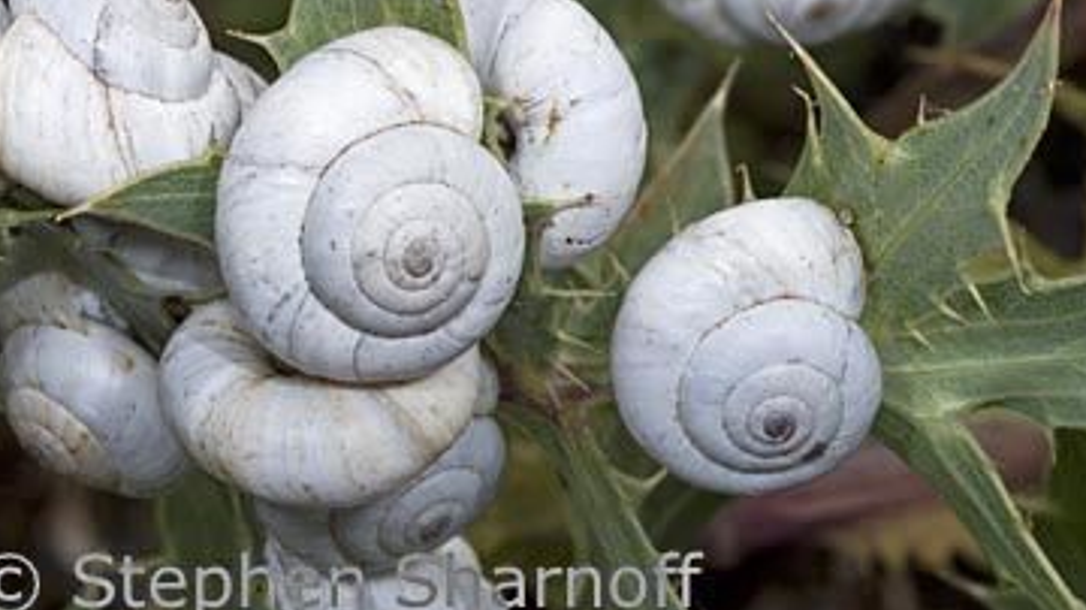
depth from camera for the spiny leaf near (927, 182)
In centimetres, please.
20.3 centimetres

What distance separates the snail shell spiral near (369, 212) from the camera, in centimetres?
18.4 centimetres

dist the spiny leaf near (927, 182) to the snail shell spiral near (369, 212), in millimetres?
35 millimetres

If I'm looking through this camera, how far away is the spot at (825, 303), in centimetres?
19.8 centimetres

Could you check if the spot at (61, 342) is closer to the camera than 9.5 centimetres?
No

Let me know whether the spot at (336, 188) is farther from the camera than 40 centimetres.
No

